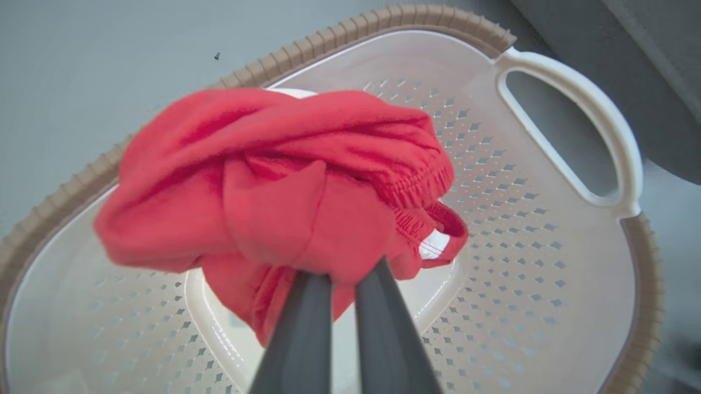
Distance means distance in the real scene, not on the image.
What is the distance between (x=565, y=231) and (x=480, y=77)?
4.41 inches

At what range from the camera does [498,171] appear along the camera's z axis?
190 millimetres

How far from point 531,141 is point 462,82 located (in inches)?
2.18

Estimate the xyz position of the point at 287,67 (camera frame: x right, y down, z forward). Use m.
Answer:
(-0.031, -0.062, 0.133)

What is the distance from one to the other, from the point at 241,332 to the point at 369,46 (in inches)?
9.74

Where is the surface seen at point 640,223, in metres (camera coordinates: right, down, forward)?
(0.153, 0.018, 0.133)

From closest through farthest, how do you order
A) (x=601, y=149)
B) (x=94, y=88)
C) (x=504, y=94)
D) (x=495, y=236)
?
(x=504, y=94)
(x=495, y=236)
(x=94, y=88)
(x=601, y=149)

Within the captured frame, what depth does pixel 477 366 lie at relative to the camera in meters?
0.179

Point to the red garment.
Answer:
(274, 192)

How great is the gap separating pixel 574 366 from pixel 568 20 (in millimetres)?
304

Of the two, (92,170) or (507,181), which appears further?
(507,181)

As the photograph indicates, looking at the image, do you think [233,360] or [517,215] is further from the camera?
[233,360]

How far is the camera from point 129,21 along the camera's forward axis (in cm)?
27.3

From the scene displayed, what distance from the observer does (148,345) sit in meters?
0.170

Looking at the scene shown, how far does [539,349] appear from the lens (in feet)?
0.524

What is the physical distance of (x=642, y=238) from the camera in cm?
13.3

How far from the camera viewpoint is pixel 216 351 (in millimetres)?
220

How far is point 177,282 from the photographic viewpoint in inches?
8.55
